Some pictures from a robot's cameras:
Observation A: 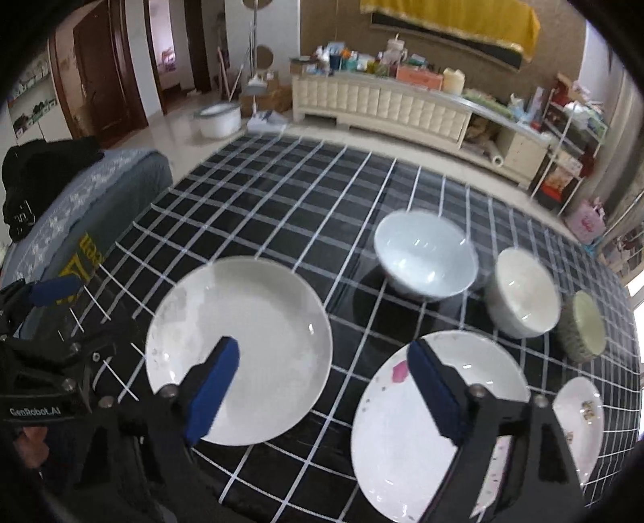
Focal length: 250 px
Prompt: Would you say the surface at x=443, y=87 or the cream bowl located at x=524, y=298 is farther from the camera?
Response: the surface at x=443, y=87

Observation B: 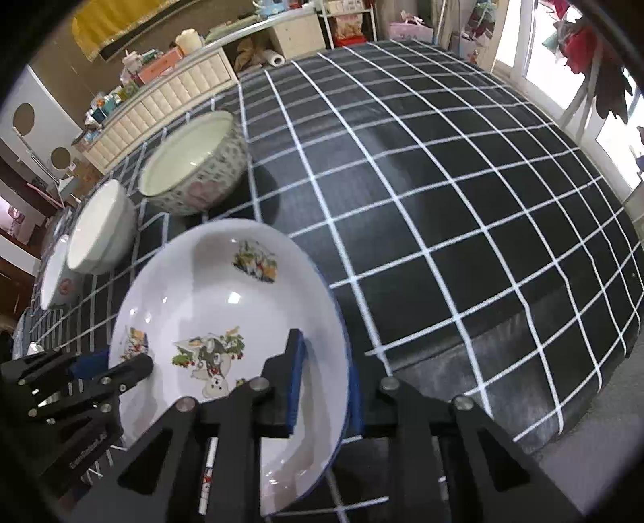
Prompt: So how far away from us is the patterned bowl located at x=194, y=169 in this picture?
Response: 151 millimeters

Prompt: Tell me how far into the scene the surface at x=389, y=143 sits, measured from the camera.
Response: 196 millimeters

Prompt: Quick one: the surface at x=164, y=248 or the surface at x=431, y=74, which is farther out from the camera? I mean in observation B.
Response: the surface at x=431, y=74

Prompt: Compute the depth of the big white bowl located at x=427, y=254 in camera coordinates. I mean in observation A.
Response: 269 millimeters

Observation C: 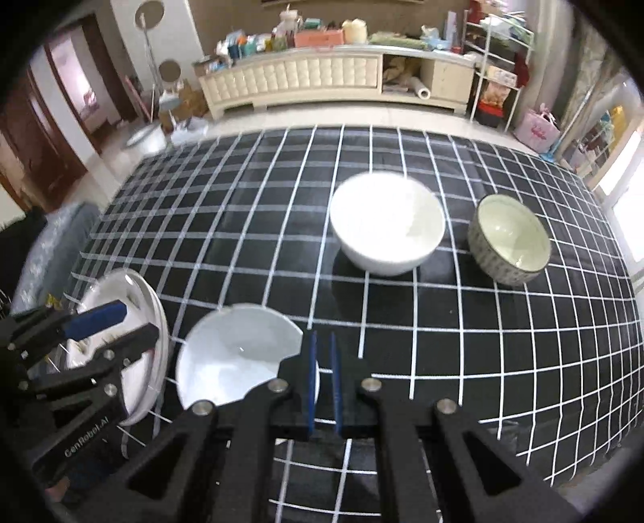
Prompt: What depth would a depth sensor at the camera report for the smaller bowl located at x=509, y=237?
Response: 240 millimeters

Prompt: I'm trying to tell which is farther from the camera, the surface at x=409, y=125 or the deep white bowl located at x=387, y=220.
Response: the surface at x=409, y=125

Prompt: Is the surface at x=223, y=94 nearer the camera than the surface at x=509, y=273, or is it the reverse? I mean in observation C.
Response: the surface at x=509, y=273

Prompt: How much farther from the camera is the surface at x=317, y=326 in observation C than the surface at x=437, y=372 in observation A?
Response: 149 millimeters

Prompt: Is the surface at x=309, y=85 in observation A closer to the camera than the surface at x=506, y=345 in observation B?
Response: no

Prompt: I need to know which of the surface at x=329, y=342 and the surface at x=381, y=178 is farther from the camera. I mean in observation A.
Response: the surface at x=381, y=178

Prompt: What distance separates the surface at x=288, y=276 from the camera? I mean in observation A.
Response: 232 millimeters

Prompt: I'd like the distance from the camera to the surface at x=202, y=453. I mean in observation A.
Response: 160 millimeters

